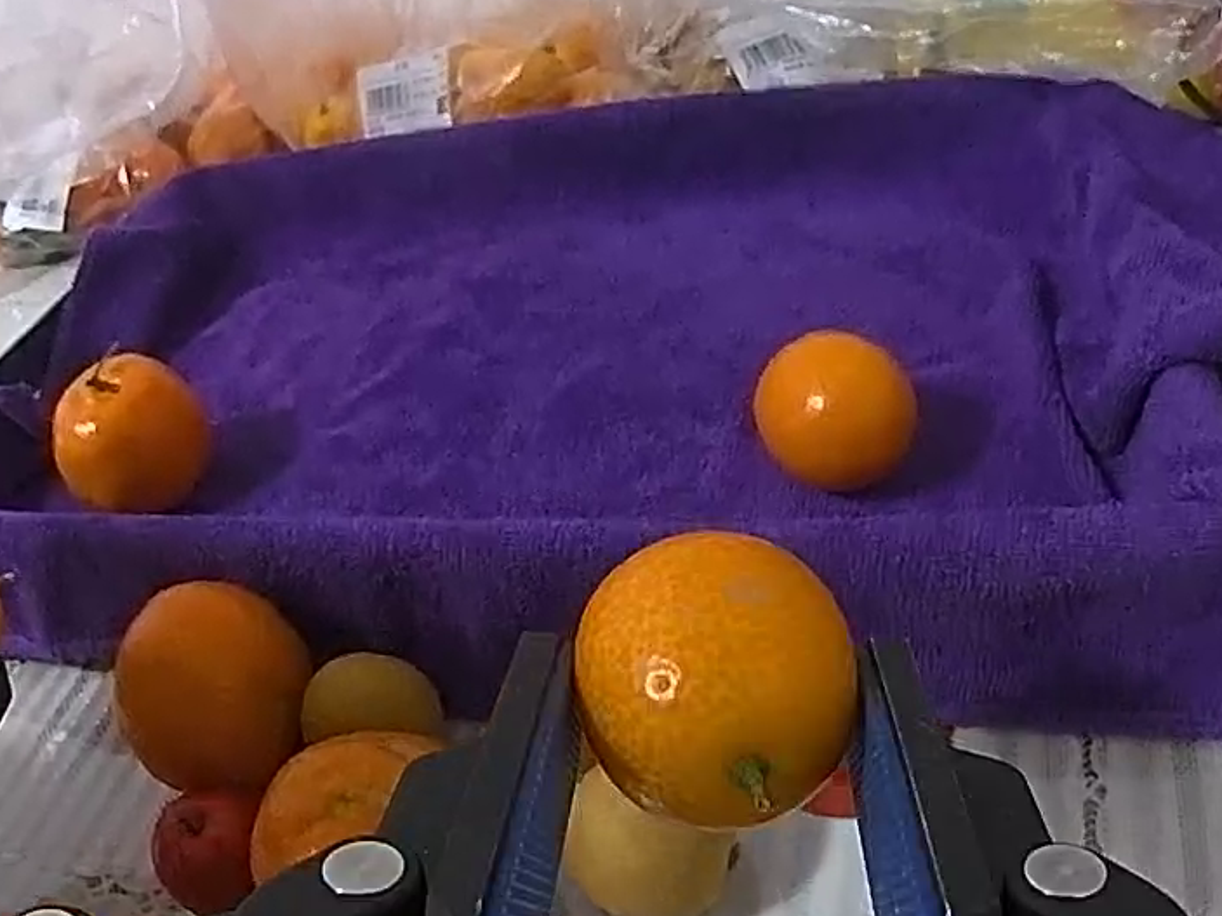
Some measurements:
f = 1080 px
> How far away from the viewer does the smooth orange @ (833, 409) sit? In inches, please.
8.2 in.
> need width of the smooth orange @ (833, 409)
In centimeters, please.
3.3 cm.
